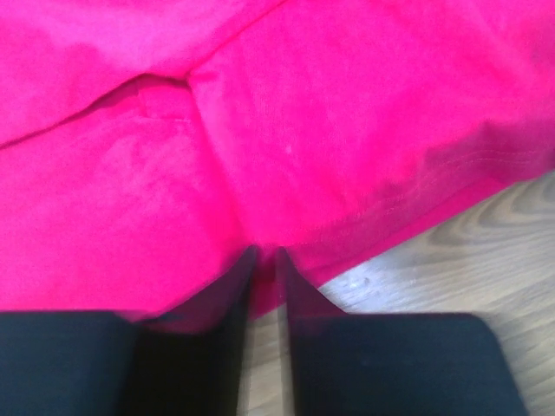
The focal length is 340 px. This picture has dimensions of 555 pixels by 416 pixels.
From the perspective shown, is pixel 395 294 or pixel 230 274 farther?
pixel 395 294

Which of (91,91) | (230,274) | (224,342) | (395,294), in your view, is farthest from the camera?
(395,294)

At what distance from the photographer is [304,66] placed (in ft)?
0.499

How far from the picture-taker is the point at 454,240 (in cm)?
17.9

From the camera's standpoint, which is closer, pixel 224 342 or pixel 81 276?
pixel 224 342

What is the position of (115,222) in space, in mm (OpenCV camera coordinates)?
(-73, 5, 150)

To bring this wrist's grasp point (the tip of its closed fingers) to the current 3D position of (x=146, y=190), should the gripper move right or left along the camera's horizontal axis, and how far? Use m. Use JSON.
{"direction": "left", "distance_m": 0.053}

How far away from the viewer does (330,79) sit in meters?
0.152

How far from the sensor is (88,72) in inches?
5.71

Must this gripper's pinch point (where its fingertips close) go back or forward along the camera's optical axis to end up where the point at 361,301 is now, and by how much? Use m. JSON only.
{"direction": "forward", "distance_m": 0.024}

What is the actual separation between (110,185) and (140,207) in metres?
0.017

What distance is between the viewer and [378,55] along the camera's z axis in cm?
15.5

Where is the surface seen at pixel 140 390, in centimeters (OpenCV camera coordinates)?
(-1.6, 2.1, 3.9)

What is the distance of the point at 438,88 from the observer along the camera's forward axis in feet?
0.518

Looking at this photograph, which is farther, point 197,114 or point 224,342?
point 197,114

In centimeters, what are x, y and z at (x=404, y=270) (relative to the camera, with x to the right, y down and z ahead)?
(6.5, 3.1, 17.6)

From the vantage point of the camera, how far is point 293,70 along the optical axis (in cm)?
15.1

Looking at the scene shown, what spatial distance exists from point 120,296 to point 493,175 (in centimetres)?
19.1

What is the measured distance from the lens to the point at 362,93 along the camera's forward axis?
153 millimetres

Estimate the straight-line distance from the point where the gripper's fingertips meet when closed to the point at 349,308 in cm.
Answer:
5.6

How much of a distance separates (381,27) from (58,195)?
0.165 meters

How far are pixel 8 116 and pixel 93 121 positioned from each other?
3.4 centimetres

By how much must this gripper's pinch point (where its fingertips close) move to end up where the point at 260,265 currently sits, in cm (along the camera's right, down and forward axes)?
(-0.2, 0.5, -0.1)

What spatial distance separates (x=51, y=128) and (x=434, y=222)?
0.616ft

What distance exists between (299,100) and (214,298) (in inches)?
3.86

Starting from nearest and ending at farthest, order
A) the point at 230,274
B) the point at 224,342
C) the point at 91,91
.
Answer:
the point at 224,342 < the point at 230,274 < the point at 91,91

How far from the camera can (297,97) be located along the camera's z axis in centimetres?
15.0
